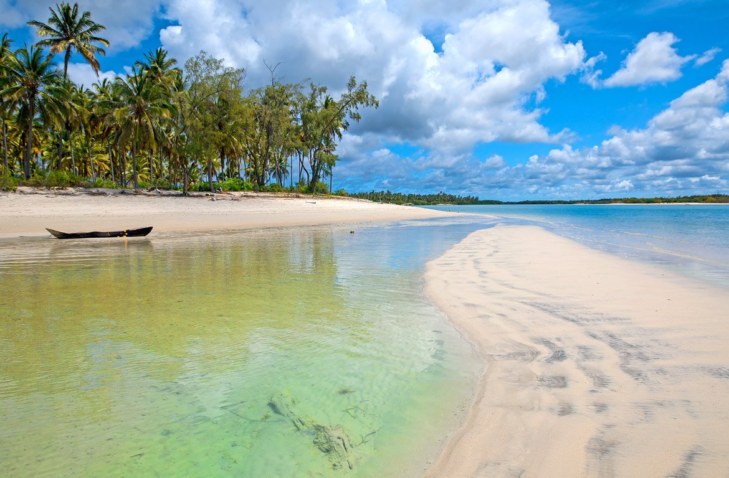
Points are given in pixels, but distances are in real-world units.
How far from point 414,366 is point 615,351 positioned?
217 cm

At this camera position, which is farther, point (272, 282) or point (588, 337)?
point (272, 282)

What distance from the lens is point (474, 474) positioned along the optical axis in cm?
222

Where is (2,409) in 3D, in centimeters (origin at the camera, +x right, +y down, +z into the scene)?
(-291, 138, 296)

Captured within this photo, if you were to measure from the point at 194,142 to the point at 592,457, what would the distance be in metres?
38.9

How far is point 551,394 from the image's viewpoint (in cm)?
312

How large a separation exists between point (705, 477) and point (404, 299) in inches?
175

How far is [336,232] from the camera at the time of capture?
21.6 meters

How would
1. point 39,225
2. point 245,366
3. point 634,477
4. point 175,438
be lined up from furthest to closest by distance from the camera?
point 39,225 > point 245,366 > point 175,438 > point 634,477

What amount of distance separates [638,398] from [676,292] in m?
4.58

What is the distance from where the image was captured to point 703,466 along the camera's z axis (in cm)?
218

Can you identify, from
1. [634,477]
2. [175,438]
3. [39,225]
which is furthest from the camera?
[39,225]

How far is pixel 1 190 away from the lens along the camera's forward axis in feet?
78.2

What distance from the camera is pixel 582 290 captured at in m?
6.49

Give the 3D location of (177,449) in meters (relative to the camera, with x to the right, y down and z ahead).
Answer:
(-1.27, 1.43, 2.50)

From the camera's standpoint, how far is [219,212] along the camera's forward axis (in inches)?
1160

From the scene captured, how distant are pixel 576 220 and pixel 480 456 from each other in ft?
154

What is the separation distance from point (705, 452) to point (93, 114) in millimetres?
49271

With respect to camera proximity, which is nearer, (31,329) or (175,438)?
(175,438)

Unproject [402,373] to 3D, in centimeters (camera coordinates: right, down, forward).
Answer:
(37, 132, 362)

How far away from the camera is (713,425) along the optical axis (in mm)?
2559

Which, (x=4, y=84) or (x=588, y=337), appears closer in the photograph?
(x=588, y=337)

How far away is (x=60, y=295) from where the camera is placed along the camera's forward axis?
6.67 meters
